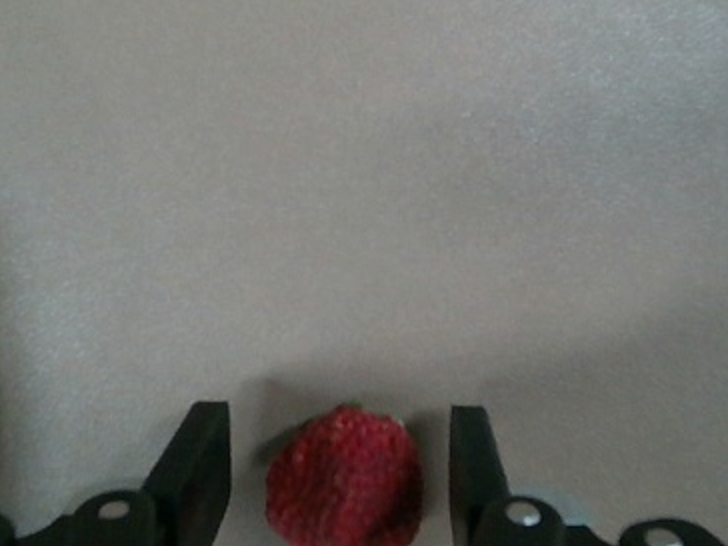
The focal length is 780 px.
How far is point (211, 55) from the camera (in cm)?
17.4
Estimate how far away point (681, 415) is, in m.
0.17
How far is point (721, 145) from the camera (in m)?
0.18
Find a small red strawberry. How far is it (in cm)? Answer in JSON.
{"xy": [347, 485], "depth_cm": 15.1}
